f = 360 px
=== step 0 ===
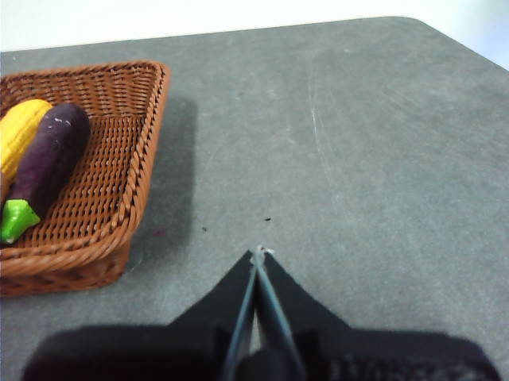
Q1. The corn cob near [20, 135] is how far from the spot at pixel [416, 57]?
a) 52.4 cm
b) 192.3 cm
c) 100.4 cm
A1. a

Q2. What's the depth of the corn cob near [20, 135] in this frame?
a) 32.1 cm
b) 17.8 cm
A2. a

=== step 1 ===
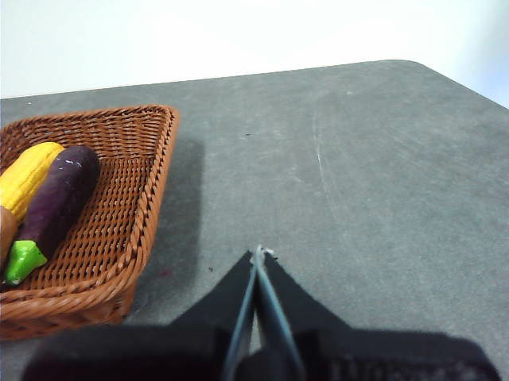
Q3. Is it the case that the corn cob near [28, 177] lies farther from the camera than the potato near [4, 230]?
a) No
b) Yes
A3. b

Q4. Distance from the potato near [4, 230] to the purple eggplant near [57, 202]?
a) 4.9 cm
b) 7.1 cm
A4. a

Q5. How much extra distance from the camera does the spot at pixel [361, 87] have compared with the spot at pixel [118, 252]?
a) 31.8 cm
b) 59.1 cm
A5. a

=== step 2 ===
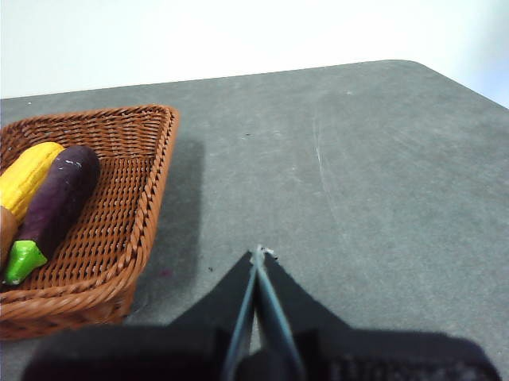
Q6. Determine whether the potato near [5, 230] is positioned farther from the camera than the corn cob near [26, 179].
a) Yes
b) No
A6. b

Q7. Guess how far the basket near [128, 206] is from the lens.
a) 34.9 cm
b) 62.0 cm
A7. a

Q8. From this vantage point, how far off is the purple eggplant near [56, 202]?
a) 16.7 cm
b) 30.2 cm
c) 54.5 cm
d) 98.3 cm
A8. b

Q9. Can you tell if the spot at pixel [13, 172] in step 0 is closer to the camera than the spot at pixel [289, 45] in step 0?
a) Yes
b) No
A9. a

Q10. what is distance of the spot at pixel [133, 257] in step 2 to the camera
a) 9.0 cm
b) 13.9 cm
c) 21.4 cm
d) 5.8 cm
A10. c

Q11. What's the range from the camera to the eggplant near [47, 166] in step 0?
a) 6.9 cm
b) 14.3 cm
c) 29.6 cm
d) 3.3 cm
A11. c

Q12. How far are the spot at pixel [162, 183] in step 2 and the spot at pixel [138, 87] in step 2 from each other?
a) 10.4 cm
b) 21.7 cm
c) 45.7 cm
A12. c

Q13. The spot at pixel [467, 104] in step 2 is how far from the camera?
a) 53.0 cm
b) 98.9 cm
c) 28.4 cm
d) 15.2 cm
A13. a

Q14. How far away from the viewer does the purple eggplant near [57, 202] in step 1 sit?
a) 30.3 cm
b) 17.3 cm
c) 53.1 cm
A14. a

